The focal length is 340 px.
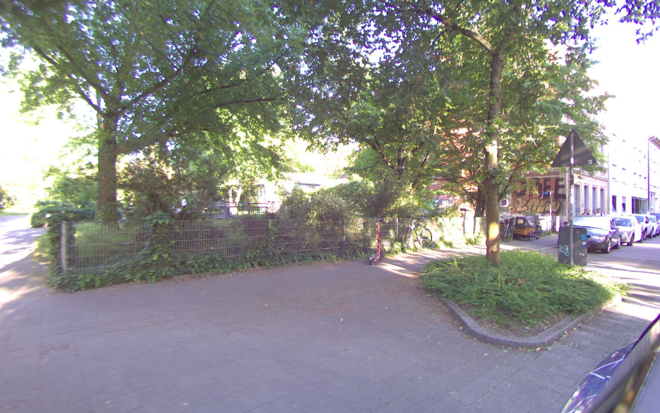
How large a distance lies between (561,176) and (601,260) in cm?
1424

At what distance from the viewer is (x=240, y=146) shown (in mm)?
18824

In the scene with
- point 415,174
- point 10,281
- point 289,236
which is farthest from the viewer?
point 415,174

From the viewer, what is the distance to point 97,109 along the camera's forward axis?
12.0m

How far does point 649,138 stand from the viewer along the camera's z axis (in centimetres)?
4208

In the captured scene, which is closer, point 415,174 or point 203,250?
point 203,250

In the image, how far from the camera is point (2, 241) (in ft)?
41.9

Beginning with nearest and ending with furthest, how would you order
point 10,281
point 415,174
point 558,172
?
point 10,281
point 415,174
point 558,172

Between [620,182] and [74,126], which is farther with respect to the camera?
[620,182]

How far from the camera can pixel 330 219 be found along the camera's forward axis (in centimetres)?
978

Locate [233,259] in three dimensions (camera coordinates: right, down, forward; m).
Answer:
(-2.24, 1.18, 8.00)

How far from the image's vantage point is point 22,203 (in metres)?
53.5

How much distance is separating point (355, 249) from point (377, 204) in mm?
3832

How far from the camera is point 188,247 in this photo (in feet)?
26.3

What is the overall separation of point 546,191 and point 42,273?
2363 centimetres

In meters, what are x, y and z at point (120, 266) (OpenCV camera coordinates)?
(-3.99, 1.09, 6.50)

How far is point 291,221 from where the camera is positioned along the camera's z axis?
987 cm

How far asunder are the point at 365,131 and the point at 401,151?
2129 millimetres

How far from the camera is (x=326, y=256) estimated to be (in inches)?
379

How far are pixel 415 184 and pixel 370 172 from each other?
2362mm

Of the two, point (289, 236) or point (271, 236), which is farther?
point (289, 236)

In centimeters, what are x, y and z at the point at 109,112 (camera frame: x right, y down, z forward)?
(-797, -327, 1227)

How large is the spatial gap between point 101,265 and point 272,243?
3588 millimetres
